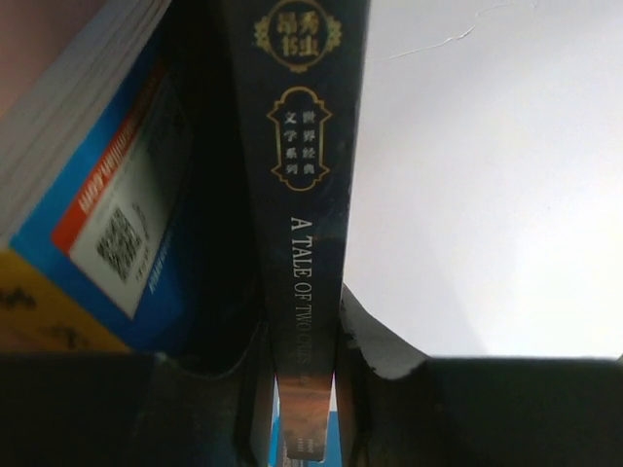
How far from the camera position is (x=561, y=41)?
0.971 ft

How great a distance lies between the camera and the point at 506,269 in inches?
18.55

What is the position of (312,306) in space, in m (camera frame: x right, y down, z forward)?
(0.000, 0.019, 0.101)

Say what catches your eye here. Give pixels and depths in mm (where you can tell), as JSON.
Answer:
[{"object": "dark book", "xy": [310, 243], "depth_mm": 85}, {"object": "blue book", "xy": [117, 223]}]

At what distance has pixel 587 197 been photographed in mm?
399

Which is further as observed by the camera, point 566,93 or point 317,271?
point 566,93

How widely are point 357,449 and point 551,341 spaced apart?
0.626 meters

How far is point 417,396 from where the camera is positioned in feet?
0.151

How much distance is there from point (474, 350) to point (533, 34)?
1.504ft

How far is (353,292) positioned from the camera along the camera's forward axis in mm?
498

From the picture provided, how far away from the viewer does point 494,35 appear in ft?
0.959

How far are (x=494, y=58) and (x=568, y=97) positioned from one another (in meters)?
0.081

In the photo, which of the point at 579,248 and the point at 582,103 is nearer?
the point at 582,103

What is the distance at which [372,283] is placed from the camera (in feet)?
1.602

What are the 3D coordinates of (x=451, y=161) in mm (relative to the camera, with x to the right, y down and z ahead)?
(135, -73, 369)

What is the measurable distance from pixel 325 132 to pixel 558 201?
426 mm

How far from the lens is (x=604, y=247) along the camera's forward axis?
0.450 metres

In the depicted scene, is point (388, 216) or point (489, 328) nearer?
point (388, 216)
